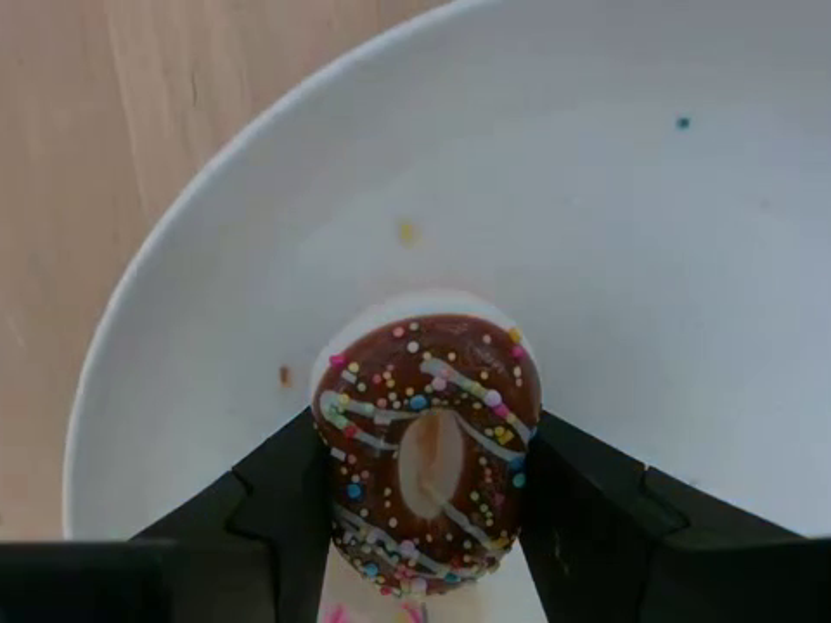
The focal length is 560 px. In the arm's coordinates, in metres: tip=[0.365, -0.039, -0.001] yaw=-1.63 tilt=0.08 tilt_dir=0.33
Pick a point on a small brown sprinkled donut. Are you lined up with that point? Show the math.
Small brown sprinkled donut: at (428, 452)
Where the gripper would land: (412, 414)
Error right in the image ~ 0.001 m
Error up in the image ~ 0.005 m (as if seen from straight overhead; perspective puts the point's pixel below the landing spot)
Image right, in the arm's axes = (cos(yaw), sin(yaw)) = (cos(-1.63), sin(-1.63)) = (-0.059, -0.998)
Image up, in the arm's axes = (-sin(yaw), cos(yaw)) = (0.998, -0.059)
Move = error right * image right + error up * image up = 0.001 * (-0.059, -0.998) + 0.005 * (0.998, -0.059) = (0.005, -0.001) m
Target = tip + move = (0.365, -0.039) + (0.005, -0.001) = (0.370, -0.040) m
Length of the move = sqrt(0.005**2 + (-0.001)**2) = 0.005 m
Lined up (within 0.02 m)? 0.005 < 0.02, so yes
